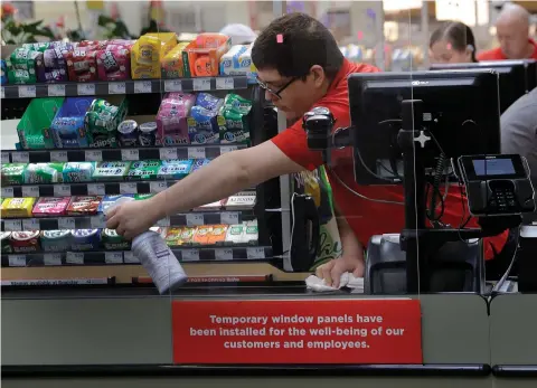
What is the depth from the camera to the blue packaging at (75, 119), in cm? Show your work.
Opposite edges: (72, 97), (72, 148)
Real size parallel to the image plane ~ 20.4 cm
Size in pixels = 148 - 97 = 51 px
Focal length ~ 970 px
Distance from the camera = focal length * real size / size in pixels = 970 * 20.4 / 51 = 388.0 cm
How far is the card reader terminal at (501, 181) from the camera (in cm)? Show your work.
Opposite edges: (464, 185), (532, 185)
Real size parallel to the image plane ~ 24.1 cm
Size in pixels = 532 - 464 = 68 px
Distance from the camera = focal length * real size / size in pixels = 970 * 24.1 / 68 = 343.8 cm
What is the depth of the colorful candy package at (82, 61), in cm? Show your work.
Opposite edges: (82, 46), (82, 82)
Real size parallel to the image plane ~ 14.4 cm
Size in pixels = 82 - 46 = 36 px
Distance from the camera = focal length * real size / size in pixels = 970 * 14.4 / 36 = 388.0 cm
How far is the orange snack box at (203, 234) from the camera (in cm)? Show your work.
Opposite edges: (202, 225), (202, 244)
Real size parallel to the image plane ~ 7.4 cm
Size in pixels = 244 - 225 = 19 px
Distance from the camera = focal length * real size / size in pixels = 970 * 7.4 / 19 = 377.8 cm
